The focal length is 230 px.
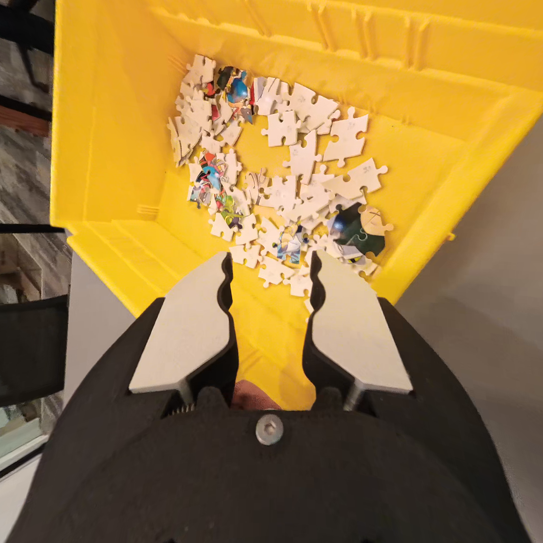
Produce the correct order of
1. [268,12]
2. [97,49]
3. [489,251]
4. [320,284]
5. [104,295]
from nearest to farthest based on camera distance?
[320,284] < [268,12] < [489,251] < [97,49] < [104,295]

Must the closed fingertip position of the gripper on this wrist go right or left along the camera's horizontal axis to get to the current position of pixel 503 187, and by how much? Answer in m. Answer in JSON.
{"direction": "right", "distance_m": 0.140}

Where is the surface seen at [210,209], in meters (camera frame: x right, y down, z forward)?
(-0.066, -0.067, 0.246)

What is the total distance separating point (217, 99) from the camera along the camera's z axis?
22.0cm

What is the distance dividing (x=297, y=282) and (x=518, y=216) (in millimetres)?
151

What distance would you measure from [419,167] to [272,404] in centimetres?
17.7

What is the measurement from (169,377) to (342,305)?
6.2 cm

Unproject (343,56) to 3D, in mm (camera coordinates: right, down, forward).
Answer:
(39, -117, 124)

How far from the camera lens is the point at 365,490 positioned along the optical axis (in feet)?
0.134

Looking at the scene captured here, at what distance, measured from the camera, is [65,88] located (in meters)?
0.181

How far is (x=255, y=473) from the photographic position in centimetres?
4.3

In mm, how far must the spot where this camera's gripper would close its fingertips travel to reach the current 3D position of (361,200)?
85

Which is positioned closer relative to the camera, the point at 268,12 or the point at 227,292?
the point at 227,292

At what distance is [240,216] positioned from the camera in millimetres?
224

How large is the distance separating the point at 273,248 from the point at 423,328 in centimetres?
13.5

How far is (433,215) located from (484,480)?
10.6 cm

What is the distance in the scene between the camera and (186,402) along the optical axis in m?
0.064

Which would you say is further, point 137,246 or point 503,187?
point 137,246

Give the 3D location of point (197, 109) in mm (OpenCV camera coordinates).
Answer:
(-74, -161, 226)

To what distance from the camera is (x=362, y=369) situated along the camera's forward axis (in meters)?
0.065

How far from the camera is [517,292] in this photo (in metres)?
0.142

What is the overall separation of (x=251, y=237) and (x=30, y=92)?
3.028 m

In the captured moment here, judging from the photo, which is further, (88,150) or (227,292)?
(88,150)

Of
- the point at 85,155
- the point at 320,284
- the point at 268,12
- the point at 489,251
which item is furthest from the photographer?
the point at 85,155

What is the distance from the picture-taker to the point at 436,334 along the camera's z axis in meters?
0.167

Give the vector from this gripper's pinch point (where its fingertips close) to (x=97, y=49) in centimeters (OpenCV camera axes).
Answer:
(-13.9, -16.6, 3.9)

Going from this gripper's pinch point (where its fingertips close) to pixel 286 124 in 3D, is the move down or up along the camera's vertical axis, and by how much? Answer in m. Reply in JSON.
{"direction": "up", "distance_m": 0.111}
